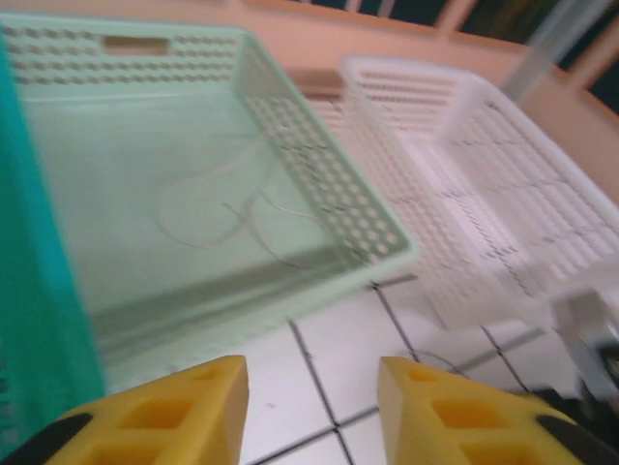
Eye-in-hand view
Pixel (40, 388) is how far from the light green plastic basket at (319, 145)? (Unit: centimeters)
~29.3 cm
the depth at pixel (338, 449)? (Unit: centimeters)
~27.7 cm
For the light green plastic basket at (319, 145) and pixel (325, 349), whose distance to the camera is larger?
the light green plastic basket at (319, 145)
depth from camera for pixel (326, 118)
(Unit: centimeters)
~53.8 cm
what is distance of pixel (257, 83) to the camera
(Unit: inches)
~17.5 in
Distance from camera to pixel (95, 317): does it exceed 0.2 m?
yep
